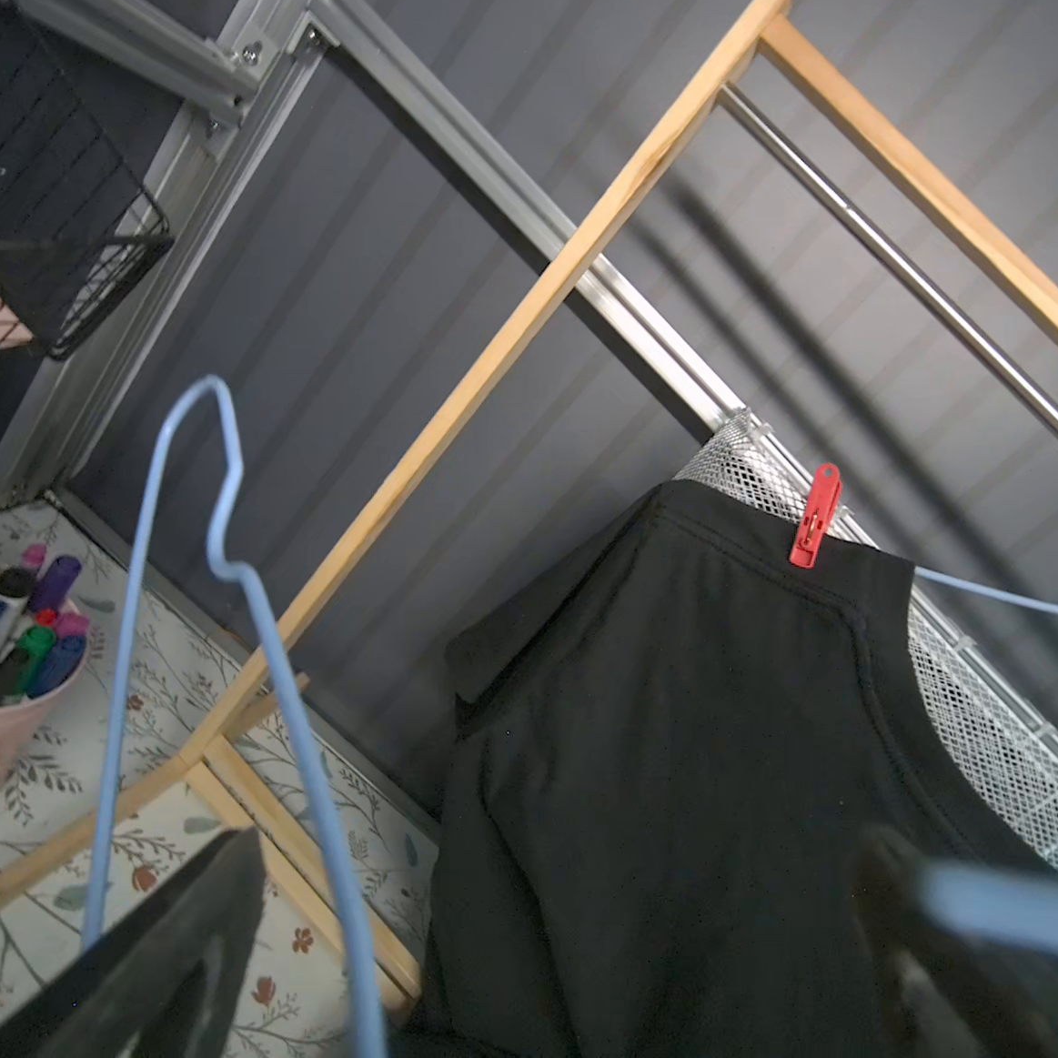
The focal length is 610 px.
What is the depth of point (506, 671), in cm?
41.1
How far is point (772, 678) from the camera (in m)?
0.333
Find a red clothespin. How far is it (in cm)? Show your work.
Position in the image: (815, 519)
Edge pixels: (800, 568), (835, 466)
Apparent size = sqrt((835 - 800)^2 + (568 - 466)^2) = 108 px
Actual size: about 5.6 cm
Distance from the camera = focal length * actual size / apparent size = 610 * 5.6 / 108 = 31.6 cm
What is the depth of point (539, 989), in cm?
37.1
